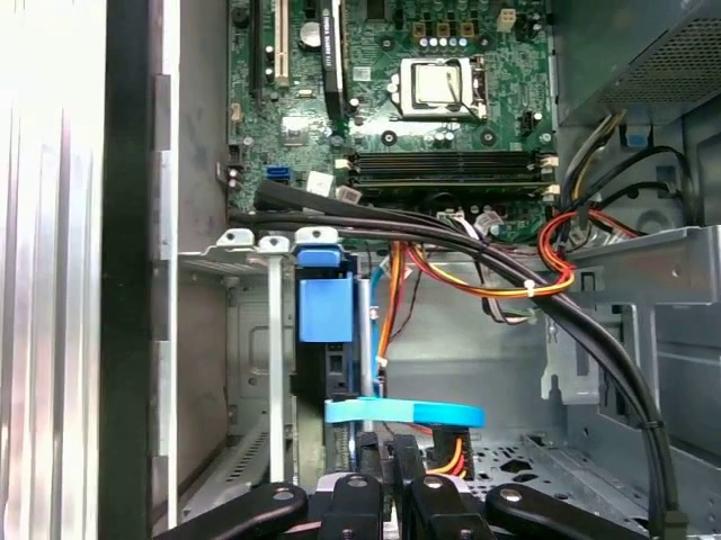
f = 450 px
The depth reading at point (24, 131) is 34.8cm.
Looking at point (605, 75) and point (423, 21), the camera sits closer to point (605, 75).
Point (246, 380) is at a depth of 33.3cm.
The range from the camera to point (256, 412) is 33.2cm.
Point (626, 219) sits 34.2cm from the camera.
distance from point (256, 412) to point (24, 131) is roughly 28.7cm
